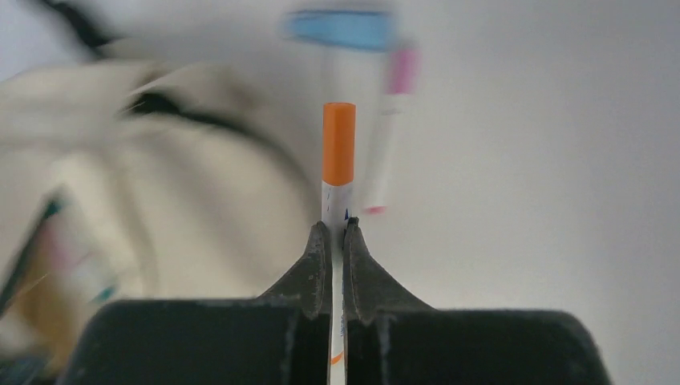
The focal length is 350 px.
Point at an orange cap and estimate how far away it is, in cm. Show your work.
Position in the image: (338, 152)
Opposite edges: (339, 103), (339, 186)
Apparent span = 186 − 103 = 83 px
True span ≈ 2.9 cm
Distance = focal length × true span / apparent span = 350 × 2.9 / 83 = 12.2 cm
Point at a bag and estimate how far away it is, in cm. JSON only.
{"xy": [160, 184], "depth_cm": 25.8}
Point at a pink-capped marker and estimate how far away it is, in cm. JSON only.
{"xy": [391, 120], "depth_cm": 25.8}
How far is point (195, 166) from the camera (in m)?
0.25
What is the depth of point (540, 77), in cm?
22.0
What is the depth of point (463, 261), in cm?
26.1
